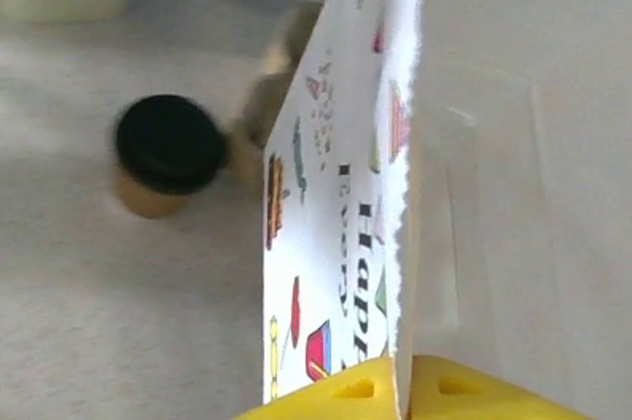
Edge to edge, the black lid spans 85 millimeters.
